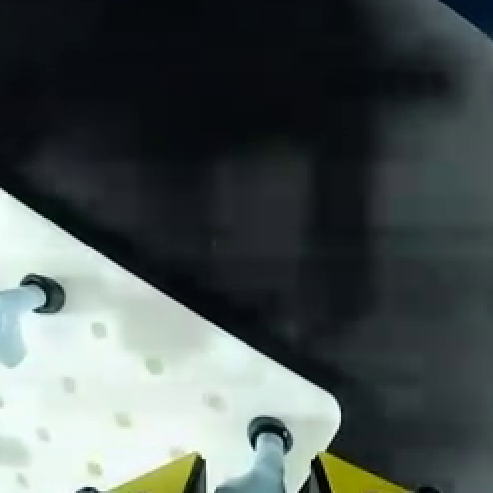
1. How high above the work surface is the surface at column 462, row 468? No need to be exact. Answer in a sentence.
It's 0 cm up.
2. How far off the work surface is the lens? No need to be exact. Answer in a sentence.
The camera is at 13 cm.
